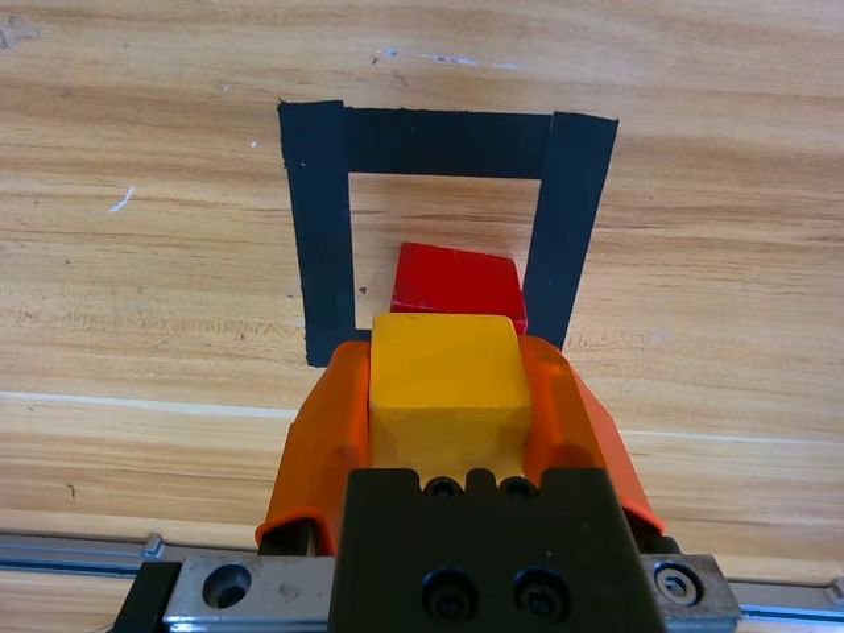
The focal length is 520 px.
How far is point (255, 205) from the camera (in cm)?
17.5
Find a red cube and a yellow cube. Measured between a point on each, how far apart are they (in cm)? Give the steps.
Red cube: at (438, 280), depth ≈ 16.2 cm
Yellow cube: at (450, 394), depth ≈ 12.1 cm
Offset across the image ≈ 3.1 cm
Depth offset = 16.2 - 12.1 = 4.1 cm
Distance = √(offset across the image² + depth offset²) = √(3.1² + 4.1²) = 5.1 cm
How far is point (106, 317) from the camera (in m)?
0.206
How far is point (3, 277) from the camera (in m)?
0.197
